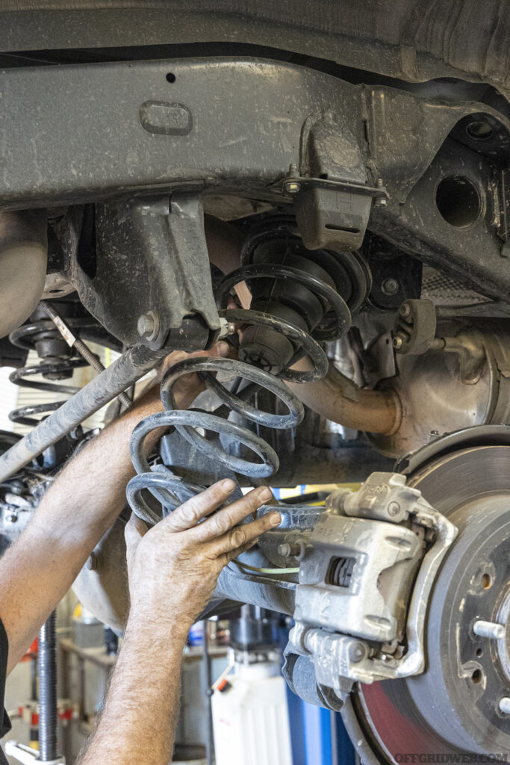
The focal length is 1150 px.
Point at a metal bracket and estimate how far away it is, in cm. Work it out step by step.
Position in the image: (149, 268)
Endpoints: (135, 344), (161, 196)
Span in the image = √((161 − 135)² + (344 − 196)²) = 150 px
Physical span ≈ 14.5 cm
Depth = focal length × physical span / span in the image = 1150 × 14.5 / 150 = 111.2 cm
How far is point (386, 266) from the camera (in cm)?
145.9
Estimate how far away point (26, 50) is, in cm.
106.6
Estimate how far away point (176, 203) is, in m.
1.117
